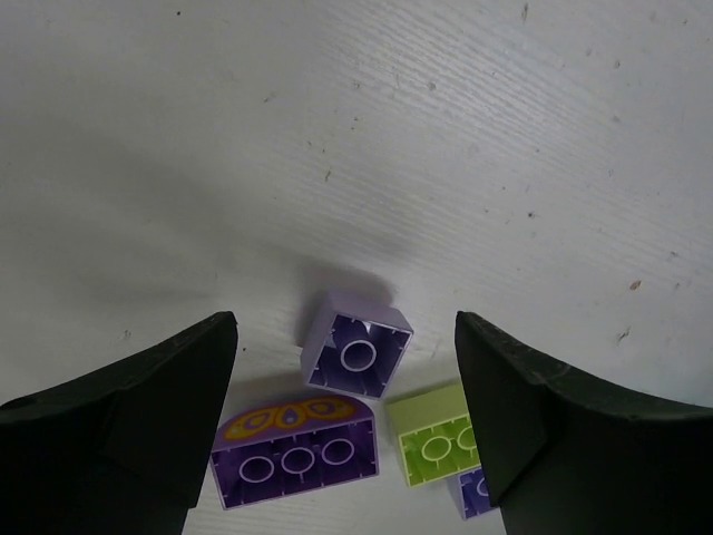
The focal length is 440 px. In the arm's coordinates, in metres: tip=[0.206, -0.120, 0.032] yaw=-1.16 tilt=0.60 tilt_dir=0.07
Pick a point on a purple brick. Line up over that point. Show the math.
Purple brick: pixel (358, 340)
Spot straight below the gripper: (339, 314)
Error right in the image ≈ 0.006 m
Error up in the image ≈ -0.009 m
Image right, in the arm's axes = (cos(yaw), sin(yaw)) = (cos(-1.16), sin(-1.16)) = (0.399, -0.917)
Image up, in the arm's axes = (-sin(yaw), cos(yaw)) = (0.917, 0.399)
Move = error right · image right + error up · image up = 0.006 · (0.399, -0.917) + (-0.009) · (0.917, 0.399) = (-0.006, -0.009) m
New position = tip + move = (0.206, -0.120) + (-0.006, -0.009) = (0.200, -0.129) m
Length of the move = √((-0.006)² + (-0.009)²) = 0.011 m
Lined up before the move (within 0.02 m)? 0.011 < 0.02, so yes
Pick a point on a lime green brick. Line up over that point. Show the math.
Lime green brick: pixel (431, 428)
Spot straight below the gripper: (339, 314)
Error right in the image ≈ 0.037 m
Error up in the image ≈ -0.057 m
Image right, in the arm's axes = (cos(yaw), sin(yaw)) = (cos(-1.16), sin(-1.16)) = (0.399, -0.917)
Image up, in the arm's axes = (-sin(yaw), cos(yaw)) = (0.917, 0.399)
Move = error right · image right + error up · image up = 0.037 · (0.399, -0.917) + (-0.057) · (0.917, 0.399) = (-0.038, -0.057) m
New position = tip + move = (0.206, -0.120) + (-0.038, -0.057) = (0.168, -0.177) m
Length of the move = √((-0.038)² + (-0.057)²) = 0.069 m
Lined up before the move (within 0.02 m)? 0.069 ≥ 0.02, so no
